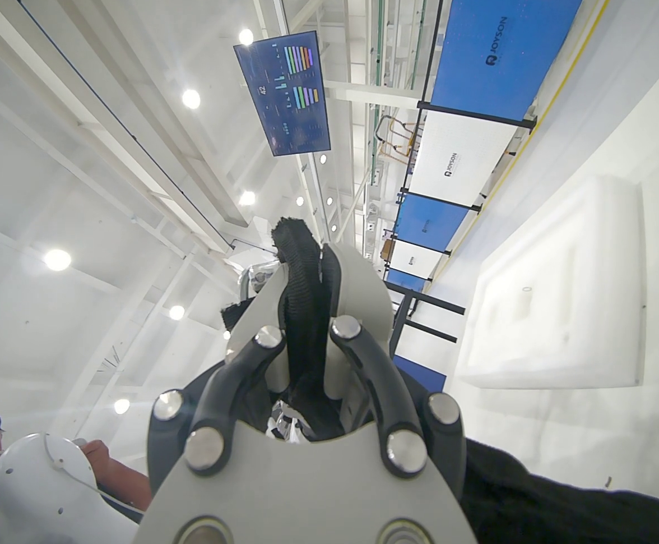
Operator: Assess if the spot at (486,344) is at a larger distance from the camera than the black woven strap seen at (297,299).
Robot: Yes.
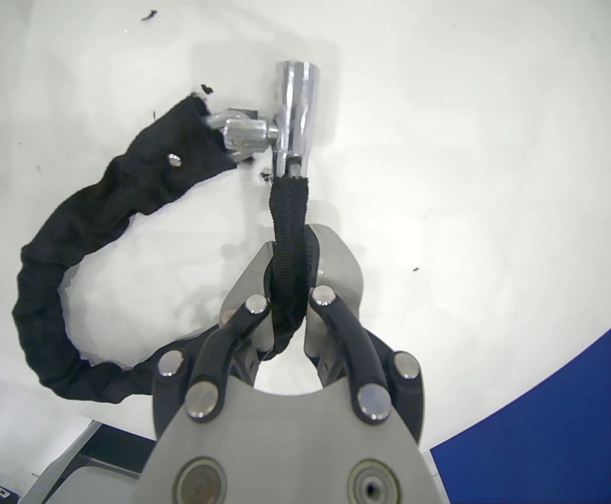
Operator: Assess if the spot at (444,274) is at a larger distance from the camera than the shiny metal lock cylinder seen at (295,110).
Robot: Yes.
